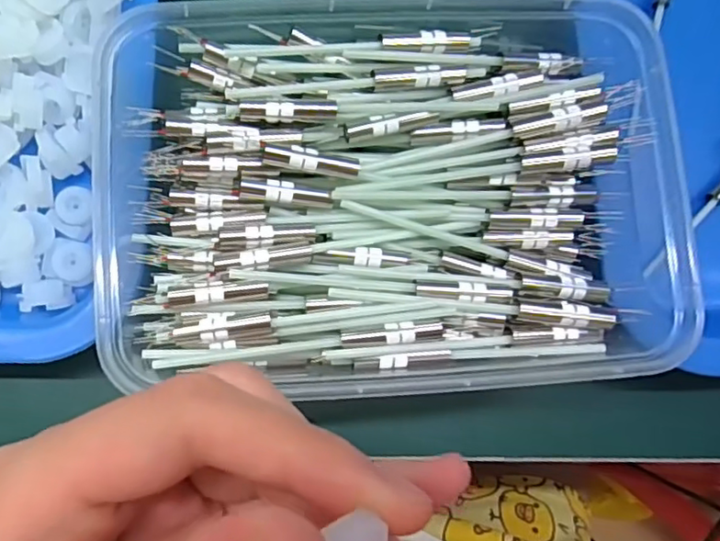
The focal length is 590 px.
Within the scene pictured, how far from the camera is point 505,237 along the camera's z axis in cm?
19.1

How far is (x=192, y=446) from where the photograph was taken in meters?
0.095

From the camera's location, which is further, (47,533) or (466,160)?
(466,160)

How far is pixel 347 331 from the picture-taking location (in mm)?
168

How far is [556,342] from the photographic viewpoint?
18.0cm

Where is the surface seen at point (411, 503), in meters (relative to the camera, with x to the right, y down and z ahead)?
(0.008, 0.037, 0.095)

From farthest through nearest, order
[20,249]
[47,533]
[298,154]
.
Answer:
[20,249], [298,154], [47,533]

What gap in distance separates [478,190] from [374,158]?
0.108ft

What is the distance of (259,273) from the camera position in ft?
0.550

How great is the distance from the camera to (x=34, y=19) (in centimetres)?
19.8

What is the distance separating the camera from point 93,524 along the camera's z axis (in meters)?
0.097

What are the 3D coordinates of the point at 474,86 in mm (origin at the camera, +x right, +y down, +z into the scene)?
(33, -55, 188)

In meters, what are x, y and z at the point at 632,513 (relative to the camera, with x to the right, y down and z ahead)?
(0.412, 0.376, 0.962)

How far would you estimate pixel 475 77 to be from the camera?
18.9 cm

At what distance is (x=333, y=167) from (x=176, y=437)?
3.92 inches

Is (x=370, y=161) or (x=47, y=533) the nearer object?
(x=47, y=533)

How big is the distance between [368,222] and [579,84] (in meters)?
0.076

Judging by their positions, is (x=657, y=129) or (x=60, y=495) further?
(x=657, y=129)

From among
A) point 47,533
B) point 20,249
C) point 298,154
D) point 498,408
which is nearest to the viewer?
point 47,533

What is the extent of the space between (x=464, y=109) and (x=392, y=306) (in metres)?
0.065

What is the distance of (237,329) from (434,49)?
10.4cm

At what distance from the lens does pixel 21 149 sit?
197mm

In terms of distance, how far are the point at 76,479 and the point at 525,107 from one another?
162mm
